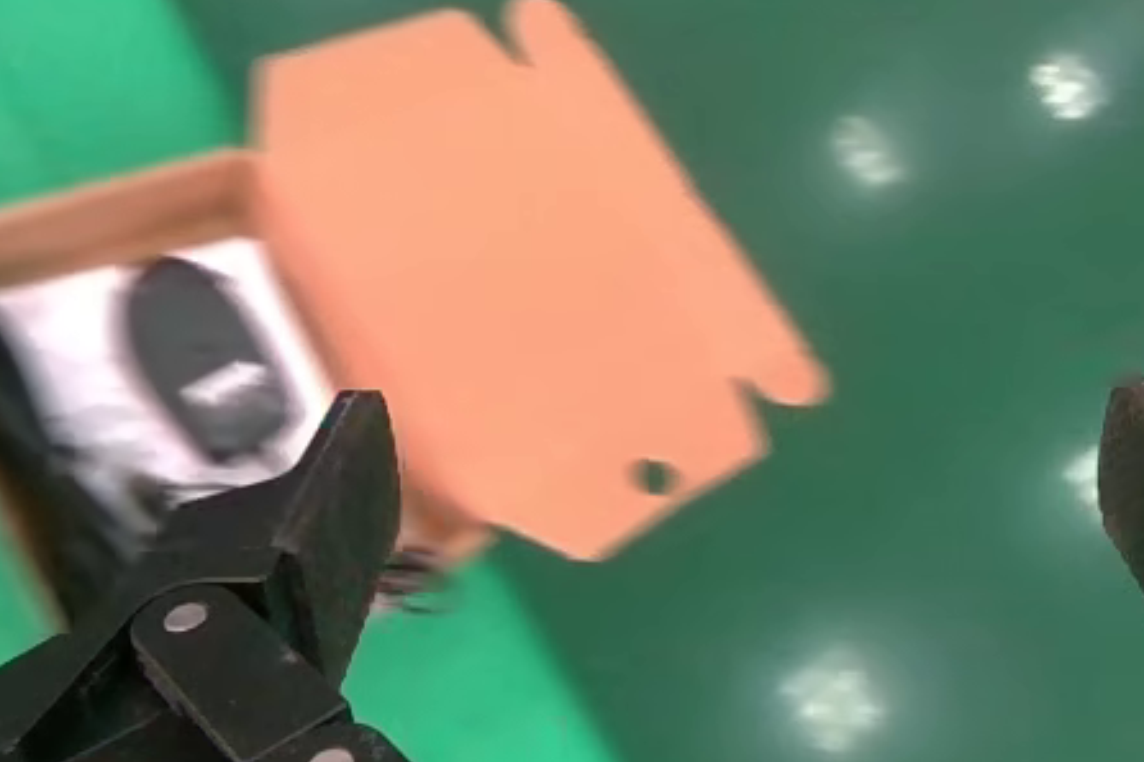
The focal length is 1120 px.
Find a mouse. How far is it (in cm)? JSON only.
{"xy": [196, 352], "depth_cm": 55.8}
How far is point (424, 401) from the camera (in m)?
0.543
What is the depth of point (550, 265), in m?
0.612
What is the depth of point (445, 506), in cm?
54.6
